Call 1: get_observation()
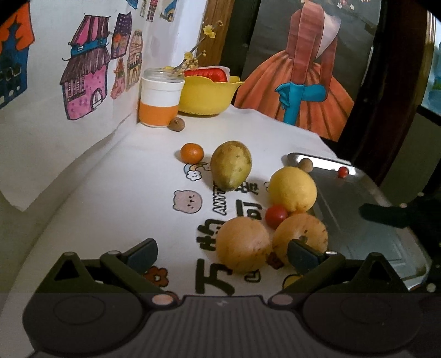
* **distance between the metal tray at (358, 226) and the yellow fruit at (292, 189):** 142 mm.
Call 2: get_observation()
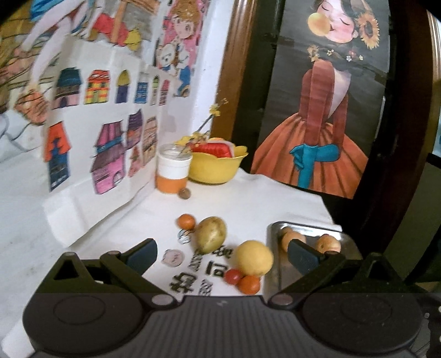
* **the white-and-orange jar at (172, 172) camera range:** 460 mm.
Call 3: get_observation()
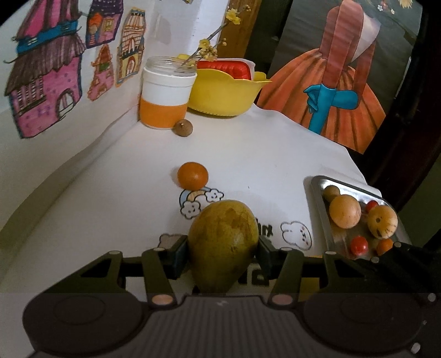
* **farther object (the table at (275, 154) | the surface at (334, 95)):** The surface at (334, 95).
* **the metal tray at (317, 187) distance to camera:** 280 mm.
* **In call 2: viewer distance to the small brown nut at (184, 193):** 477 mm.
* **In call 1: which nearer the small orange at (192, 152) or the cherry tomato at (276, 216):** The cherry tomato.
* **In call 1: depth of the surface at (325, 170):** 375 mm.
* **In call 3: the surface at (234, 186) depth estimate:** 249 mm.
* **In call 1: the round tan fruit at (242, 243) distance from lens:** 148 mm.
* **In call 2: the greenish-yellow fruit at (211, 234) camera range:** 316 mm.
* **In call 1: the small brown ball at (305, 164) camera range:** 344 mm.
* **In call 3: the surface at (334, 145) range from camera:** 493 mm.
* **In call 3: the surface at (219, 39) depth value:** 421 mm.
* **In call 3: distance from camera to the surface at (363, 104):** 667 mm.
